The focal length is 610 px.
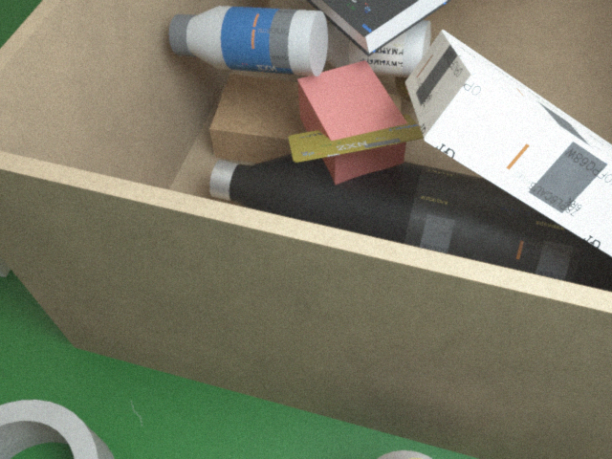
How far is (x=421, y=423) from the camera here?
0.39m

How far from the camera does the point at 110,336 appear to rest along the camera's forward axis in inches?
16.38

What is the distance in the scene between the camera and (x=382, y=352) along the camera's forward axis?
0.32 metres

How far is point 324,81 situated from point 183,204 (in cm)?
21.1

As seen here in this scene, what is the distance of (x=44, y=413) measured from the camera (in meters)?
0.39

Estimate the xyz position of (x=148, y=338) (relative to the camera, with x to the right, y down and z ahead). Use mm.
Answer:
(-101, 70, 398)

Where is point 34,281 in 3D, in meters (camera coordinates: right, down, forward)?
(-0.162, 0.031, 0.372)

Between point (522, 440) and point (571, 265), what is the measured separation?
120 mm

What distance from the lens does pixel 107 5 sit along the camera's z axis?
1.260ft

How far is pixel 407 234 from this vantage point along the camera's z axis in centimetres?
42.1

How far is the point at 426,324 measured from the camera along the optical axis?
10.90 inches

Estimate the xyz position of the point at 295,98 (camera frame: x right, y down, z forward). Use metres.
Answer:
(-0.010, -0.117, 0.545)

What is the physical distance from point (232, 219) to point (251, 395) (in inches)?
8.62

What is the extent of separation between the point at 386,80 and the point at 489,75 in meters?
0.31

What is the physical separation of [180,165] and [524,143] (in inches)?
13.34

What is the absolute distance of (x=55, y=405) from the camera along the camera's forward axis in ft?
1.27

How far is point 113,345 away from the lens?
1.415 feet

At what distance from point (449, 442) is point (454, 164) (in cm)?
25.4
